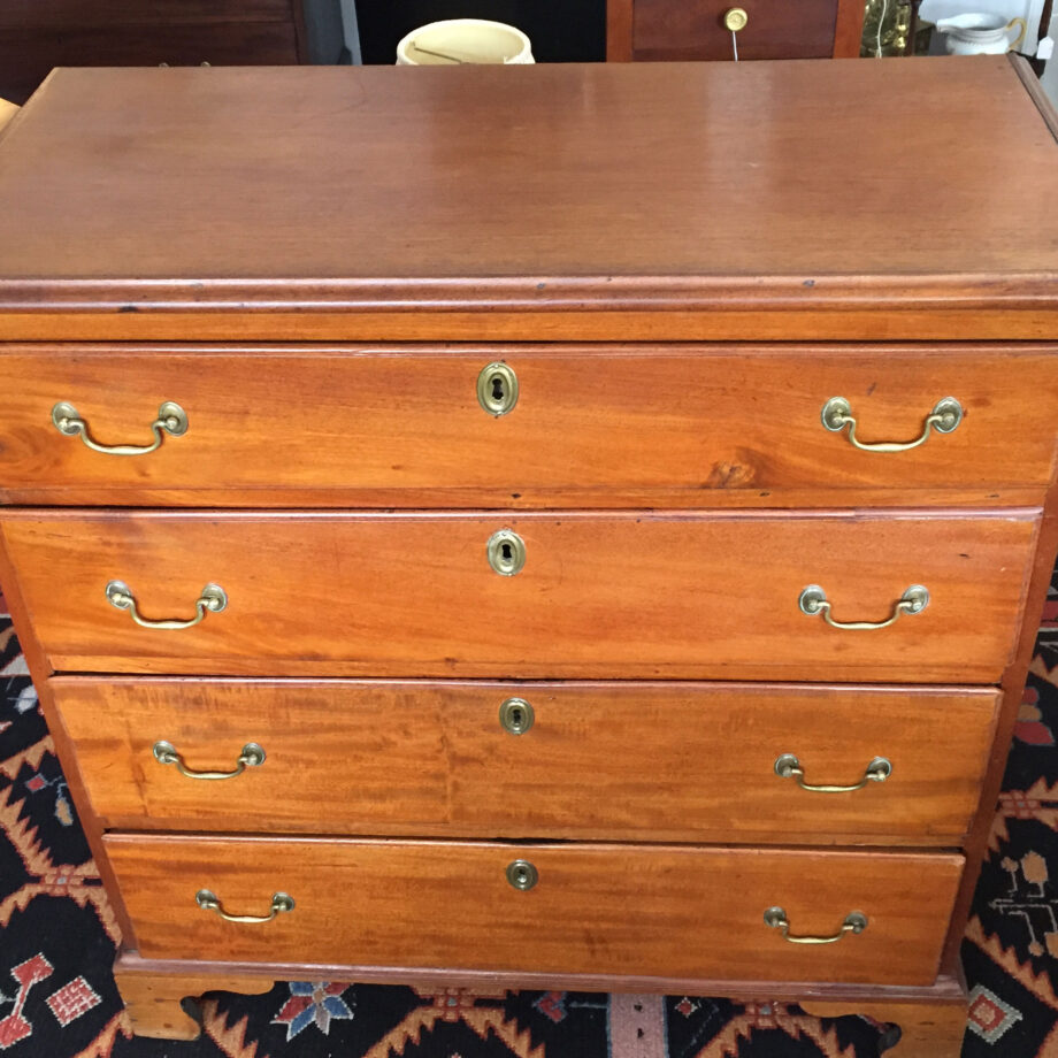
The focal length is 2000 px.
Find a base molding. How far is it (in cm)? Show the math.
Location: (879, 1003)
Endpoints: (114, 974), (965, 1009)
Size in the image = √((965 - 114)² + (1009 - 974)²) = 852 px
Actual size ≈ 87.7 cm
Depth = focal length × actual size / size in the image = 2000 × 87.7 / 852 = 205.9 cm
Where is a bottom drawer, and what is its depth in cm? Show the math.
Location: (543, 914)
Endpoints: (123, 891), (945, 920)
Size in the image = √((945 - 123)² + (920 - 891)²) = 823 px
Actual size ≈ 82.1 cm
Depth = focal length × actual size / size in the image = 2000 × 82.1 / 823 = 199.5 cm
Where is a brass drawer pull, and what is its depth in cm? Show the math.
Location: (159, 427)
Endpoints: (55, 427), (186, 429)
Size in the image = √((186 - 55)² + (429 - 427)²) = 131 px
Actual size ≈ 11.1 cm
Depth = focal length × actual size / size in the image = 2000 × 11.1 / 131 = 169.5 cm
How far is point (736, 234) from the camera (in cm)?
167.3
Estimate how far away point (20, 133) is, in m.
1.85
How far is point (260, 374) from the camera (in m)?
1.68
